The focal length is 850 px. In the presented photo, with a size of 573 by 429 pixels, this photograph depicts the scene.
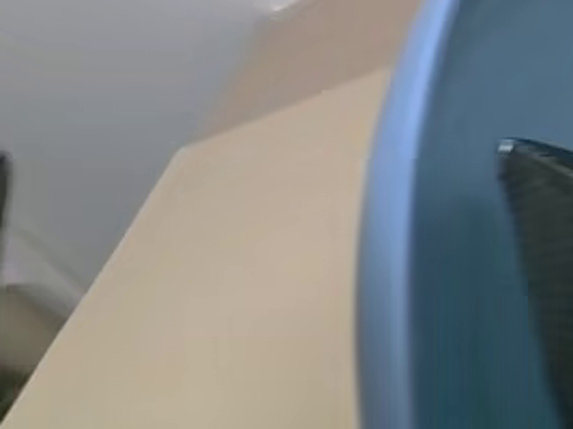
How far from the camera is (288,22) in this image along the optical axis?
2.753 feet

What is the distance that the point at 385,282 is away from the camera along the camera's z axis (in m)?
0.095

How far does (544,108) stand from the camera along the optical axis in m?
0.144

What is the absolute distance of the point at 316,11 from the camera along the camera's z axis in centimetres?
79.9

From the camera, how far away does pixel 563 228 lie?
9.2 cm
